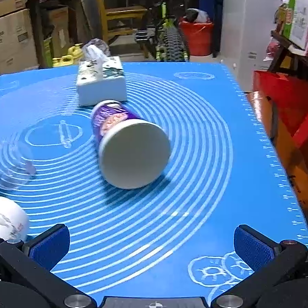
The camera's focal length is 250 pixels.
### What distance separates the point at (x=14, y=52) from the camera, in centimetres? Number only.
106.6

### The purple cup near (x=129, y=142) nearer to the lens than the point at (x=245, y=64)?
Yep

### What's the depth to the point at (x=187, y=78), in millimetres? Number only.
555

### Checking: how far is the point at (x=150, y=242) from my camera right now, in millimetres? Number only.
237

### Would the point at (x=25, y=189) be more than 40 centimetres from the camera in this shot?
Nope

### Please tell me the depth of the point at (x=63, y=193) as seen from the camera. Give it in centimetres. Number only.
29.1

